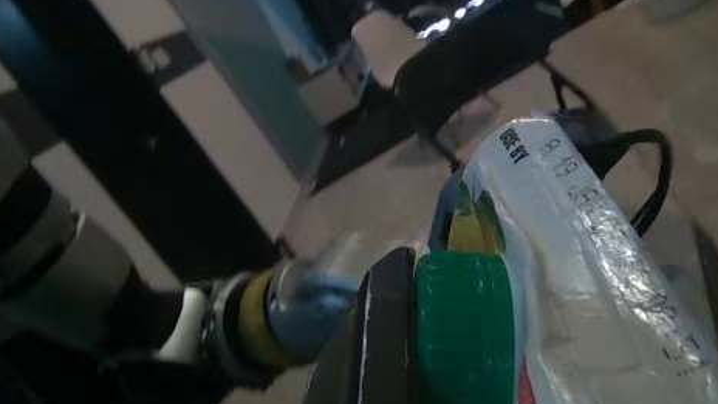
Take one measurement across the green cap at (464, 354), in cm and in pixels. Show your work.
Actual size ≈ 1.2 cm
Edge pixels: (418, 356), (514, 352)
Apparent size = √((514 - 418)² + (356 - 352)²) = 96 px
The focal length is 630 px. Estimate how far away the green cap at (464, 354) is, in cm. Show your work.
Distance from the camera = focal length · actual size / apparent size = 630 · 1.2 / 96 = 7.9 cm
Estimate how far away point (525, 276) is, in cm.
8.0
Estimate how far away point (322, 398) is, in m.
0.074
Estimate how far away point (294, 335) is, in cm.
36.0
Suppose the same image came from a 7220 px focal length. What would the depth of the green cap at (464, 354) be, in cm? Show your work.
Distance from the camera = focal length · actual size / apparent size = 7220 · 1.2 / 96 = 90.2 cm
